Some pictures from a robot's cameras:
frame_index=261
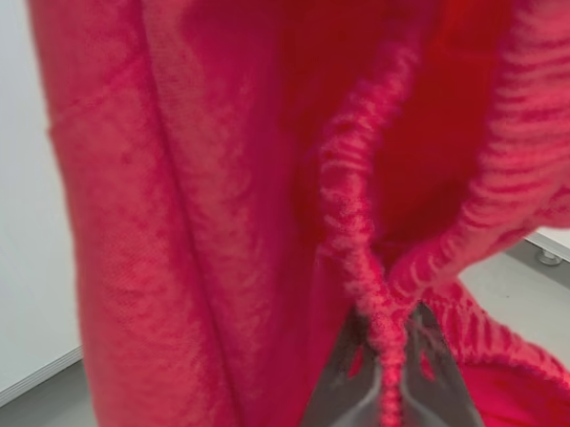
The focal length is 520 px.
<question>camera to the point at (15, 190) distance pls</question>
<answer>Depth: 48.3 centimeters.</answer>
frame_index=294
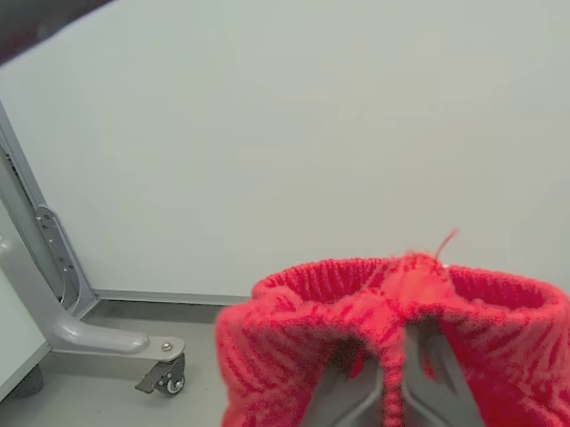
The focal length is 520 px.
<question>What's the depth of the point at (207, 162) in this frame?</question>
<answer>I'd estimate 73.4 centimeters.</answer>
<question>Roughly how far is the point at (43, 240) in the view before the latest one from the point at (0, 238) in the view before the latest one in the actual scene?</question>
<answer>It's about 3.6 centimeters.</answer>
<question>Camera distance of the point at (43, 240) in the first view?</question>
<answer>It's 51.8 centimeters away.</answer>
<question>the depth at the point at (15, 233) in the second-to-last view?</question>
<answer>49.7 centimeters, roughly.</answer>
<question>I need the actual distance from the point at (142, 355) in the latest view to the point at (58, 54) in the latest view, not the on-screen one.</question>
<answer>roughly 41.5 centimeters</answer>
